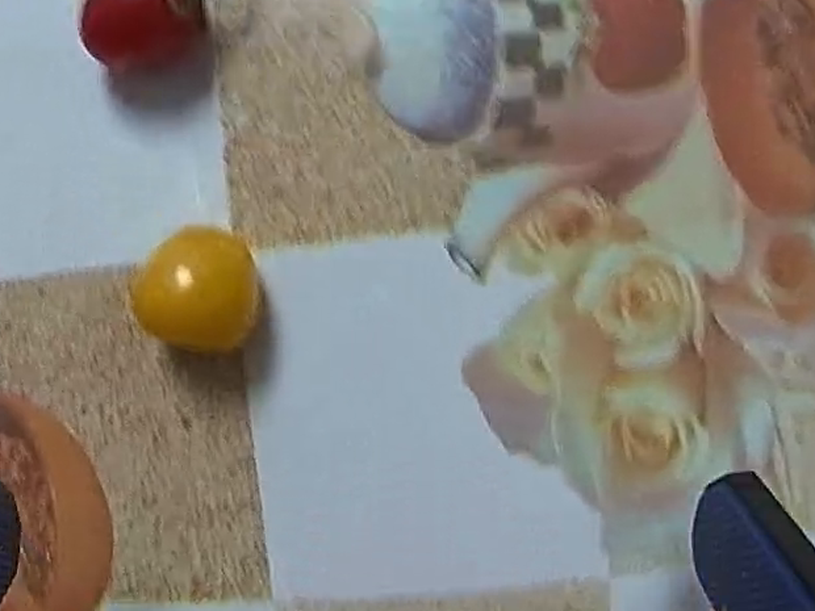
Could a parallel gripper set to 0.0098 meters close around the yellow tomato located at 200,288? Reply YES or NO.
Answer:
NO
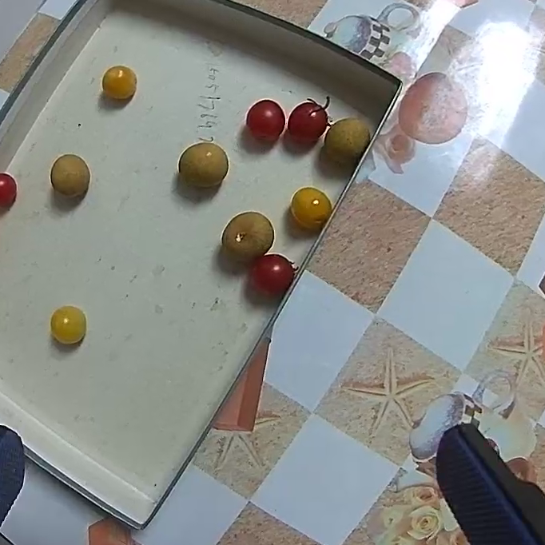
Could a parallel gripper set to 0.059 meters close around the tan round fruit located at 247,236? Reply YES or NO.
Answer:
YES
